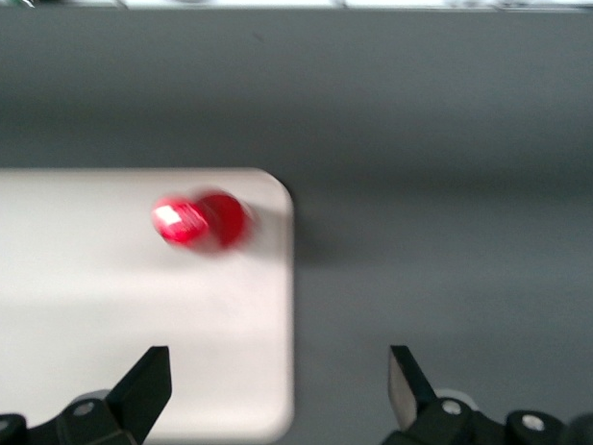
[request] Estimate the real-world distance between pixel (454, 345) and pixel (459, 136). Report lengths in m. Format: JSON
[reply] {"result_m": 0.223}
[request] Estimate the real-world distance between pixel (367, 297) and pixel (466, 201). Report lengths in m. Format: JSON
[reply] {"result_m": 0.148}
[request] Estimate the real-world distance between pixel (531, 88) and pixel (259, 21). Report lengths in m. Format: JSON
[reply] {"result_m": 0.302}
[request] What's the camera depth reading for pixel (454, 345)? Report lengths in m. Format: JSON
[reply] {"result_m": 0.390}
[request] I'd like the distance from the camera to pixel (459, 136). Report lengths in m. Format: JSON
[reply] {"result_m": 0.395}
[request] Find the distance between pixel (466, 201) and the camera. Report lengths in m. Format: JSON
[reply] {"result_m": 0.394}
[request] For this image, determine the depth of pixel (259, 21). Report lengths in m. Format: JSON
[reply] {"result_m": 0.391}
